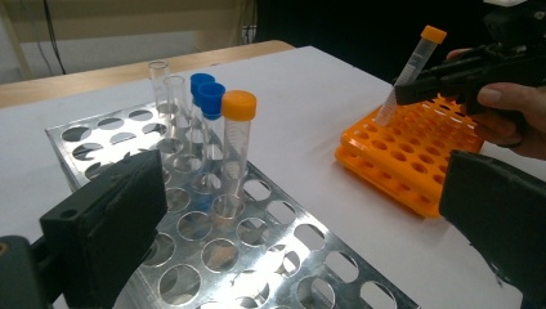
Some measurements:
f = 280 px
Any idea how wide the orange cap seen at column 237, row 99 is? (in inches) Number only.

0.8

